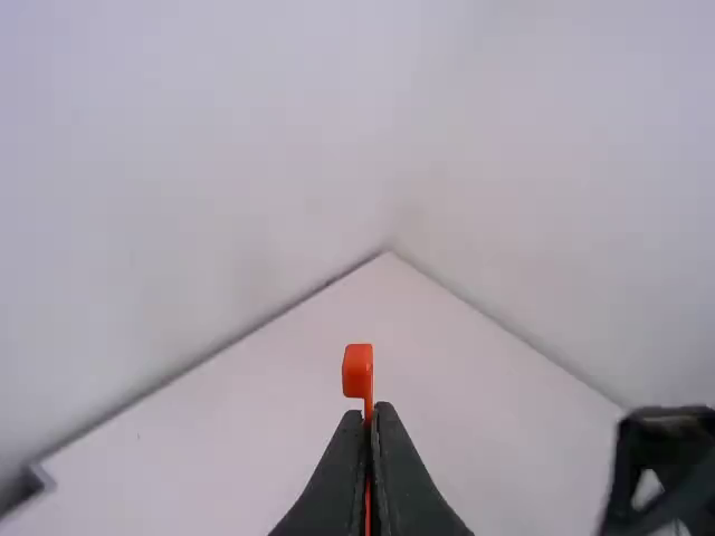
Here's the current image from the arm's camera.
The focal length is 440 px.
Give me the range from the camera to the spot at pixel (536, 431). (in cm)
73.3 centimeters
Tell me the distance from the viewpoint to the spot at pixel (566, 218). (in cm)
84.8 centimeters
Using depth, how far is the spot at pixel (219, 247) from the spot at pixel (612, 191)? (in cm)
70.0 centimeters
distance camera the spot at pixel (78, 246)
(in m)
0.337 meters
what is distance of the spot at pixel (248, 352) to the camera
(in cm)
62.2 centimeters
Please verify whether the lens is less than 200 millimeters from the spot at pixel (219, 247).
No
